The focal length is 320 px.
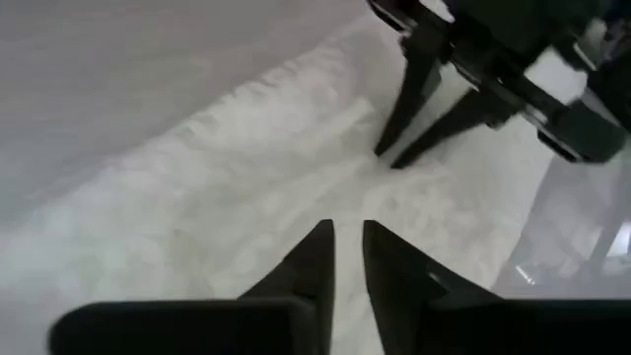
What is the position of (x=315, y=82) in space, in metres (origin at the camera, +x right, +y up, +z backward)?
(-0.002, 0.081, -0.263)

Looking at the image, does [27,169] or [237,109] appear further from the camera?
[237,109]

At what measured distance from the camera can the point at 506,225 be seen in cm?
29.0

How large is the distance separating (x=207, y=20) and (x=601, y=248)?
17.80 inches

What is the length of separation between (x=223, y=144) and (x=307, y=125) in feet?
0.216

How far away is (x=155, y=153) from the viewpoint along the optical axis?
0.612ft

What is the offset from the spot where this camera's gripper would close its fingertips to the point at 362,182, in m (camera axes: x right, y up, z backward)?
(0.023, 0.018, -0.131)

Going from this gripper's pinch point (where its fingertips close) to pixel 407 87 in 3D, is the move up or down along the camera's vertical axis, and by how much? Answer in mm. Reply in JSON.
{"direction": "up", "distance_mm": 84}

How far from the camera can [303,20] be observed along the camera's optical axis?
288 millimetres

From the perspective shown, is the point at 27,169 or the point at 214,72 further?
the point at 214,72

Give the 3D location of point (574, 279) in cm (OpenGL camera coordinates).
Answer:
(24.6, -9.5, -30.3)

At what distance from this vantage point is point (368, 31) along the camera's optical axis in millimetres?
322

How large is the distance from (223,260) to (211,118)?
93mm

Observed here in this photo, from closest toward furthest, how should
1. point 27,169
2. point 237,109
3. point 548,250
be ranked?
point 27,169
point 237,109
point 548,250

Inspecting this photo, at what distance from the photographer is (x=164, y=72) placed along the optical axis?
21.0cm

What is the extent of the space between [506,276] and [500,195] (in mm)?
77

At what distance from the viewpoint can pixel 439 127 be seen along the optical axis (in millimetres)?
216

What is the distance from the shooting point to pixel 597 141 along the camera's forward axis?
0.175 m

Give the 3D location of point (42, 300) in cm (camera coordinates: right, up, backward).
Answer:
(-12.2, -5.3, -14.0)

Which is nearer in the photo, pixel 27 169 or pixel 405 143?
pixel 27 169

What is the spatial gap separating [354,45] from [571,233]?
296 millimetres

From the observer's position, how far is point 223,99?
220 millimetres

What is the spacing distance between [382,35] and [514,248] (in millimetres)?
242

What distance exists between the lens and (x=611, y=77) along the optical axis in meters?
0.493

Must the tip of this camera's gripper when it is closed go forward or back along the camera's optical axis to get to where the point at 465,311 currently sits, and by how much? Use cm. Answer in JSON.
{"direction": "back", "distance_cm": 6.8}

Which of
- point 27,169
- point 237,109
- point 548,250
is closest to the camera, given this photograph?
point 27,169

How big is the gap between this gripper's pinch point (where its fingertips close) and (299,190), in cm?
11.0
